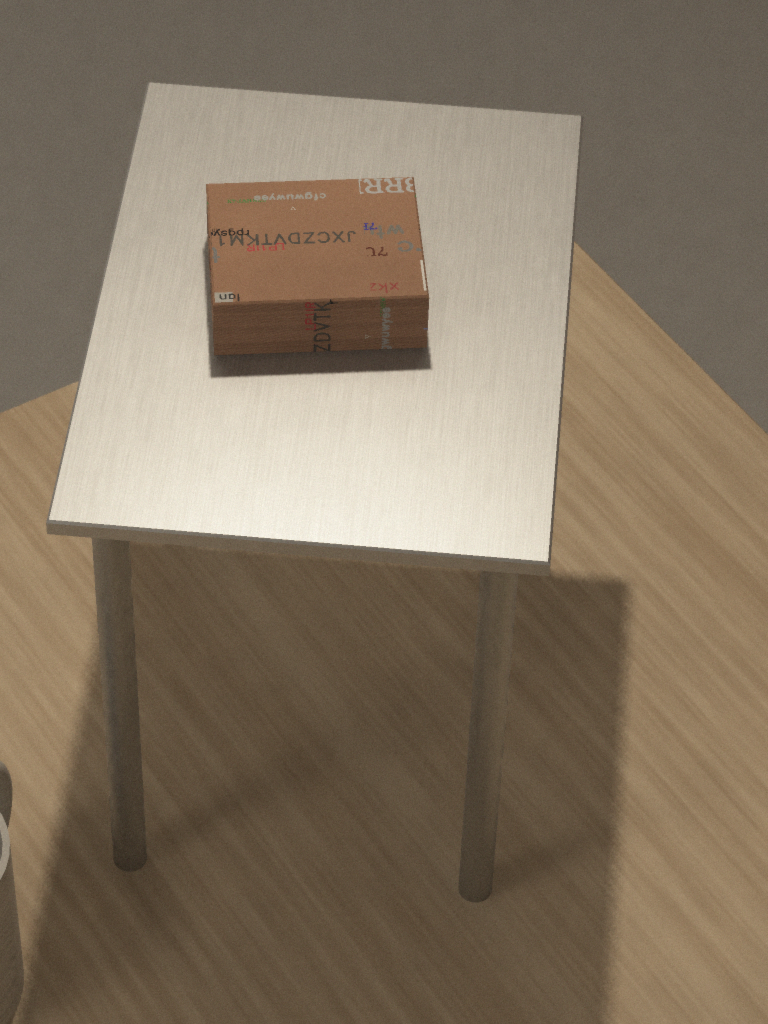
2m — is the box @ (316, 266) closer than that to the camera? Yes
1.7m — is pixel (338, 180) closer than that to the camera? Yes
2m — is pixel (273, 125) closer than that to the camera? Yes
